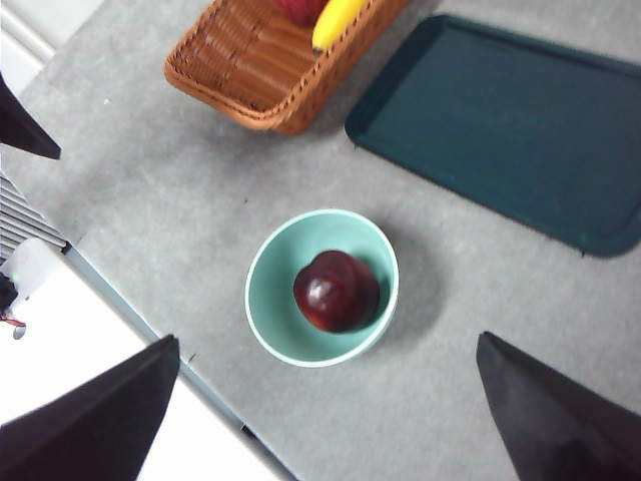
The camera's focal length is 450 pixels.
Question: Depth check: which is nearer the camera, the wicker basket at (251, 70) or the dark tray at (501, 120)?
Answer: The dark tray

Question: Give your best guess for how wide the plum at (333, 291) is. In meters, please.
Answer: Approximately 0.061 m

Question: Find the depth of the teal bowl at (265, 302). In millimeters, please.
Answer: Approximately 369 mm

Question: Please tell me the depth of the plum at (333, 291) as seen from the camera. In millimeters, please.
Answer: Approximately 319 mm

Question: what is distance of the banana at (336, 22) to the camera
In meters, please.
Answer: Approximately 0.437 m

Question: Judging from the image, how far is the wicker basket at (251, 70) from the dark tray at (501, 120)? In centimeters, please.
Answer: Approximately 28.4 cm

